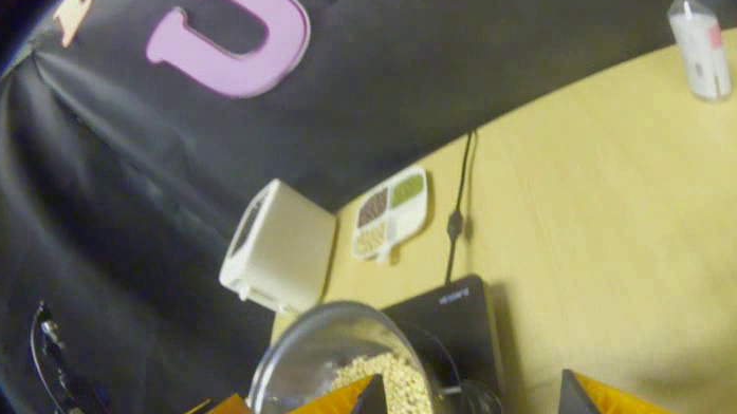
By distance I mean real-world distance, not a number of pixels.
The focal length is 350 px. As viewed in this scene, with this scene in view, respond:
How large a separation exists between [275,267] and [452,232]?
11.58 inches

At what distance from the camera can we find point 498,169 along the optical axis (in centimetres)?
45.6

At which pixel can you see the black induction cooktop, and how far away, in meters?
[467,315], 0.282 meters

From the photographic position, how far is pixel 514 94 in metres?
0.490

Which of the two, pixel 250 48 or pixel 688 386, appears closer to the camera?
pixel 688 386

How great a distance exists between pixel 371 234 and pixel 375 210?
2.27 inches

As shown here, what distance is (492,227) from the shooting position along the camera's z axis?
39.7 cm

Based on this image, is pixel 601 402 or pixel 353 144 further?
pixel 353 144

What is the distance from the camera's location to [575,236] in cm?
30.2

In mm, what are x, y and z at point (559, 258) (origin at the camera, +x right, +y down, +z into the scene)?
(193, 57, 301)

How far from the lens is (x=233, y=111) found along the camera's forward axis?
0.546 meters

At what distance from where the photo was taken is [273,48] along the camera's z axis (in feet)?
1.491

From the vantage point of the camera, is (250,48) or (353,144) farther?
(353,144)

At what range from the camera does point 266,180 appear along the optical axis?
672 millimetres

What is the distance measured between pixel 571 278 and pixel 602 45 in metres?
0.422

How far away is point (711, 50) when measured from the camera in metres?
0.186

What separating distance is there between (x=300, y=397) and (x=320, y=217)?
1.312ft

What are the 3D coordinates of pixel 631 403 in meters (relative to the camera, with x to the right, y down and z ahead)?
(0.087, 0.079, 0.072)
